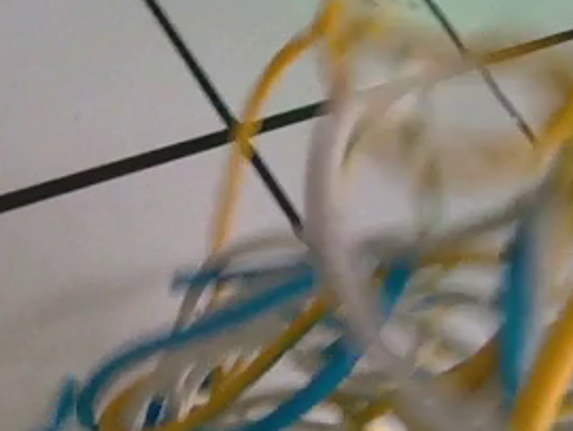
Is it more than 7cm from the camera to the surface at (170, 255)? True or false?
true
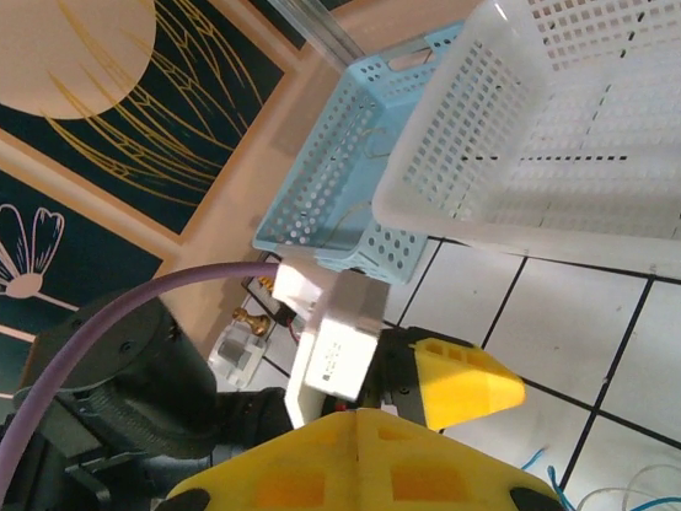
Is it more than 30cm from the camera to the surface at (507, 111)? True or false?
true
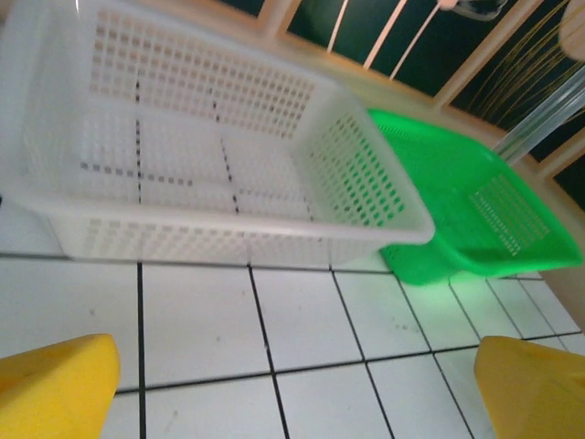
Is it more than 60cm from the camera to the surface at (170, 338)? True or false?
false
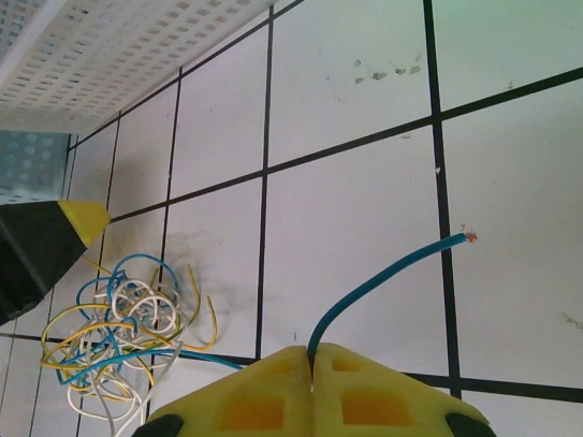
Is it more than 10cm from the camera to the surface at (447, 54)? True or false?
true
